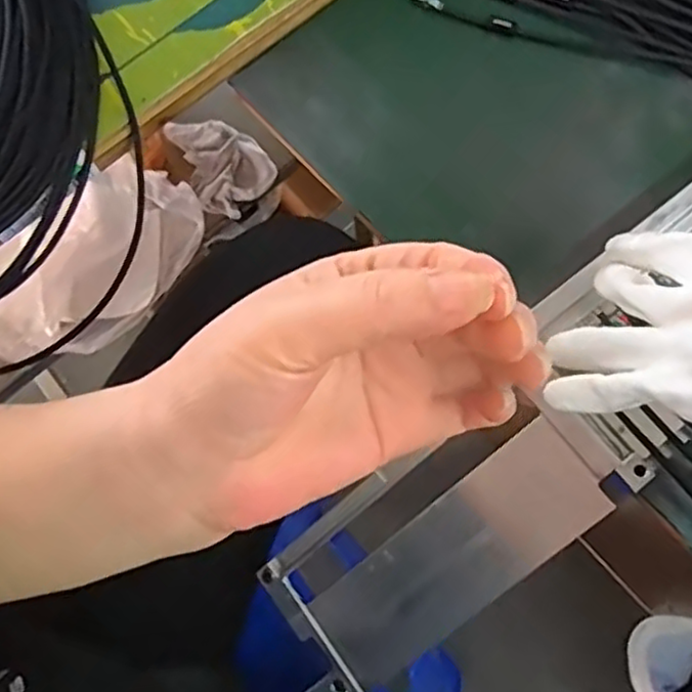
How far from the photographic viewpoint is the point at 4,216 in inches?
15.09

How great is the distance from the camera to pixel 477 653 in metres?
1.101

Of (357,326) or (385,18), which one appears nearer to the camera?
(357,326)

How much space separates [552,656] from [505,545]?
2.544 ft

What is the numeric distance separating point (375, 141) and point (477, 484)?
20.7cm

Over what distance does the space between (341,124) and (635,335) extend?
0.217 metres

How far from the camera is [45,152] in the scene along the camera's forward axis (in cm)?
39.0

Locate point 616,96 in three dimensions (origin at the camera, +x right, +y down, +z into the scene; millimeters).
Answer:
(167, -153, 415)

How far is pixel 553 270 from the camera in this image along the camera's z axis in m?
0.398

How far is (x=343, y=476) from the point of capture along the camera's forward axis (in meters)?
0.240

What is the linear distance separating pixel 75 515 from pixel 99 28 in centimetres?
32.3

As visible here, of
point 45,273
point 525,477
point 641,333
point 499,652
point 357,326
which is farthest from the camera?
point 499,652

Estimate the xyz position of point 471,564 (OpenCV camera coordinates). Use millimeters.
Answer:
(65, 112, 377)

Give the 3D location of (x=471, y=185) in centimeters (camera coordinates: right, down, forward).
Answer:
(7.5, -9.6, 40.9)

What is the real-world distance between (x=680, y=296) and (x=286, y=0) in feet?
0.987

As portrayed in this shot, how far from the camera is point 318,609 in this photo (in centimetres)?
41.1

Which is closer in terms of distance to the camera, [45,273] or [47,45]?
[47,45]

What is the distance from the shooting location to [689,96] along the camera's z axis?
0.413 meters

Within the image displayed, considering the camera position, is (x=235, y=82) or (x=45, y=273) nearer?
(x=235, y=82)

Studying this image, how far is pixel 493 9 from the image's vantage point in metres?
0.434

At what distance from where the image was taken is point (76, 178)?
15.97 inches

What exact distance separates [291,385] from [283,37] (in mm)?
314

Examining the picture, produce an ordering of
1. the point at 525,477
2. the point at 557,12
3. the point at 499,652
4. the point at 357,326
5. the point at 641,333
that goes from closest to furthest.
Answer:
1. the point at 357,326
2. the point at 641,333
3. the point at 525,477
4. the point at 557,12
5. the point at 499,652
